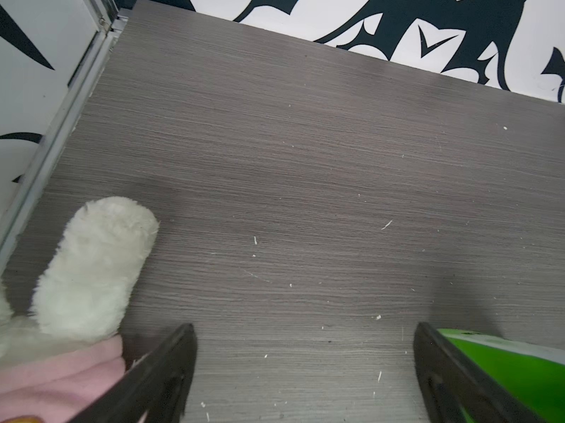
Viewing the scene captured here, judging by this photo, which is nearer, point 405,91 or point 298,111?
point 298,111

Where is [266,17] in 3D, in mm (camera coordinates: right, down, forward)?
(-27, -332, 423)

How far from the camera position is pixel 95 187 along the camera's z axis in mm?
299

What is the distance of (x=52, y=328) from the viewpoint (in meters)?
0.192

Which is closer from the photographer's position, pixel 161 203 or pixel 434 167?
pixel 161 203

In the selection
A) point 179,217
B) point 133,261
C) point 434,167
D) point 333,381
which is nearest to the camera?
point 133,261

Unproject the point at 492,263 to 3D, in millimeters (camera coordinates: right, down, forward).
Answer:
(311, 73, 328)

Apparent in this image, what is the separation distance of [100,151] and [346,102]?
14.54 inches

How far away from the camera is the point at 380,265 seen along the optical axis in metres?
0.307

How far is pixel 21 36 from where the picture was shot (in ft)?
1.093

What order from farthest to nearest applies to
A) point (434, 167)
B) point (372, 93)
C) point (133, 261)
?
point (372, 93), point (434, 167), point (133, 261)

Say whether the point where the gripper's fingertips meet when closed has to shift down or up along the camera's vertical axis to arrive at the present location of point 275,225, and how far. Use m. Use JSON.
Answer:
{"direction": "up", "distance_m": 0.031}

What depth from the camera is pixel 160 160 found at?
321mm

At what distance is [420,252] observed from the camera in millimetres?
321

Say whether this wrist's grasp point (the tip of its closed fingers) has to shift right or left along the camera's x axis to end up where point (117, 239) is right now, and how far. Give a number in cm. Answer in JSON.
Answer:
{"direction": "left", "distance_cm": 14.7}

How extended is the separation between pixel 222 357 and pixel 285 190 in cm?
19.6

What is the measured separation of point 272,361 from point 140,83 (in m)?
0.396

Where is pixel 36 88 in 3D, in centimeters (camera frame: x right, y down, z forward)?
(-34.4, -16.3, 35.7)

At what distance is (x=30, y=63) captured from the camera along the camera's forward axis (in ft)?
1.138

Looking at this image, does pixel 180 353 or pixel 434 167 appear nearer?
pixel 180 353

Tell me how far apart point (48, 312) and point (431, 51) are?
0.665 meters

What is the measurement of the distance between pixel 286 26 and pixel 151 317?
482 mm

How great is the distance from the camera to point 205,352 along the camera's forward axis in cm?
25.4

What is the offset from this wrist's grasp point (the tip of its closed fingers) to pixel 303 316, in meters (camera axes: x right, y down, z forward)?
(0.018, 0.066, 0.179)

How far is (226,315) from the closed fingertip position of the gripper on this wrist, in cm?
19.3

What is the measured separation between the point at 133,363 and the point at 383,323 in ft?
0.881

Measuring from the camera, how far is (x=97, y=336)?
21.6 centimetres
